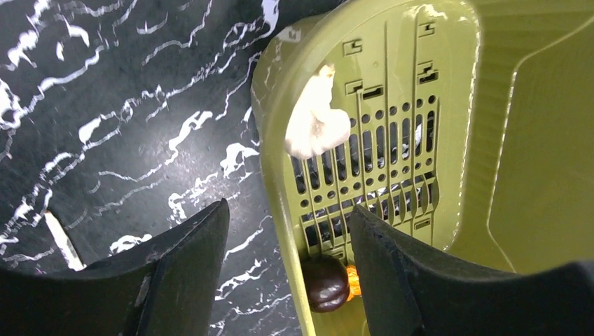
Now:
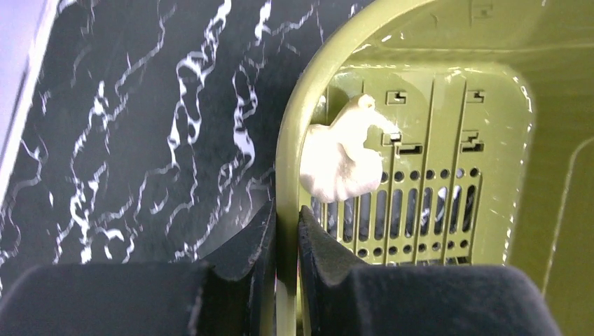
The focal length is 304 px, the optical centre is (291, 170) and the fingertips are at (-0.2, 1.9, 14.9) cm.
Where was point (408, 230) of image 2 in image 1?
[380, 162]
